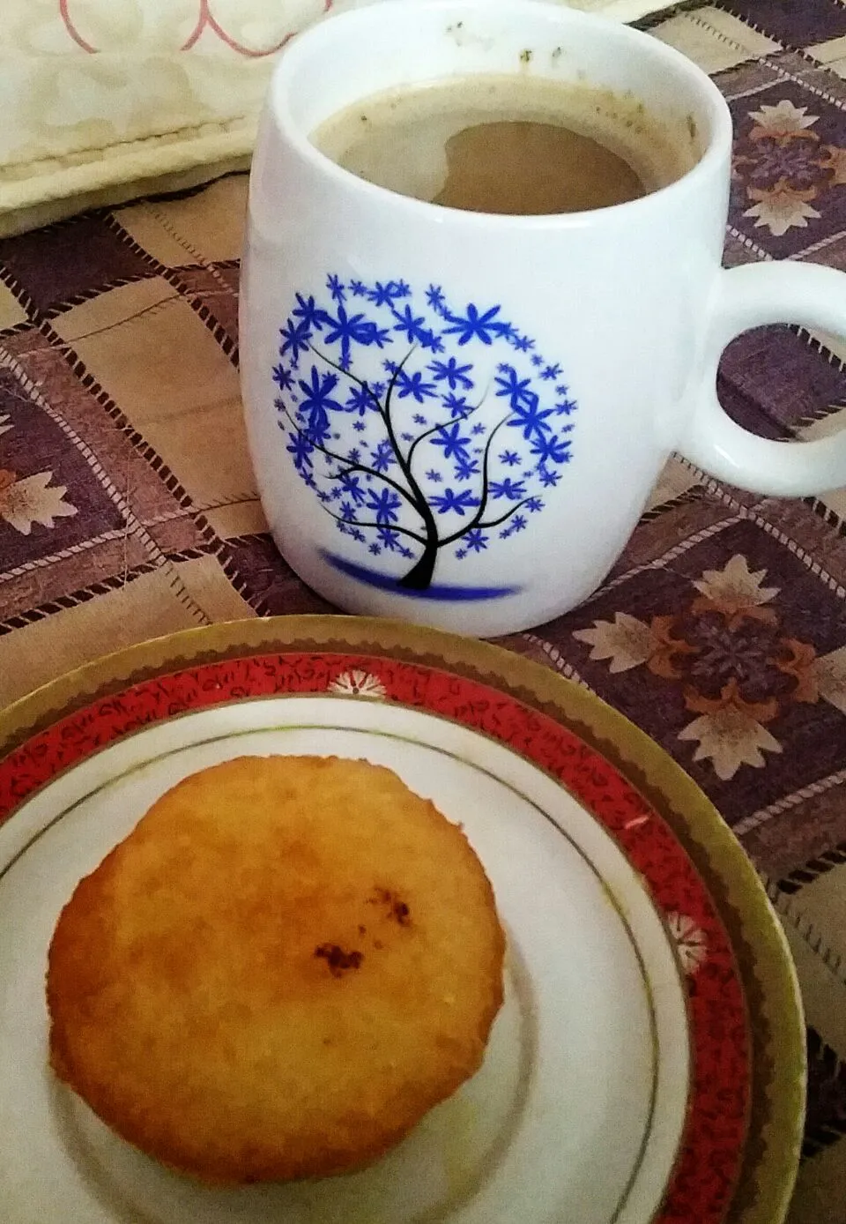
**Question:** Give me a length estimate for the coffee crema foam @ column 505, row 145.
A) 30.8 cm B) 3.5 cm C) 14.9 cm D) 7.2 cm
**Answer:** D

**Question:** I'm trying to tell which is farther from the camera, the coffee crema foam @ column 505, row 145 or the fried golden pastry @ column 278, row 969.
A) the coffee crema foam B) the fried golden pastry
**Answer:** A

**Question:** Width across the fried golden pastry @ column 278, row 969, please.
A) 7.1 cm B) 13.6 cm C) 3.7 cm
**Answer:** A

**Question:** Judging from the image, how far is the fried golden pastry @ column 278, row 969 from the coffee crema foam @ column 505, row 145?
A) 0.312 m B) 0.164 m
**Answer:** B

